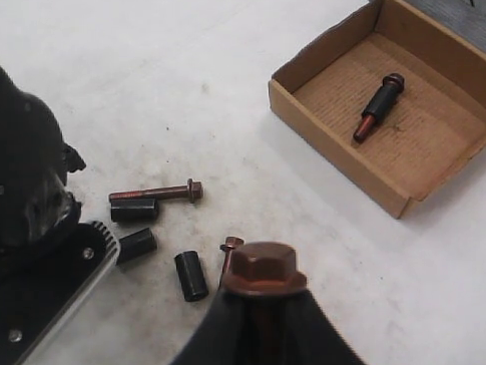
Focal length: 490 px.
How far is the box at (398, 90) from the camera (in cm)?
43.8
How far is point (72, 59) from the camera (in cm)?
46.9
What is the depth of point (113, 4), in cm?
50.2
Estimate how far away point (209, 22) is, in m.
0.492
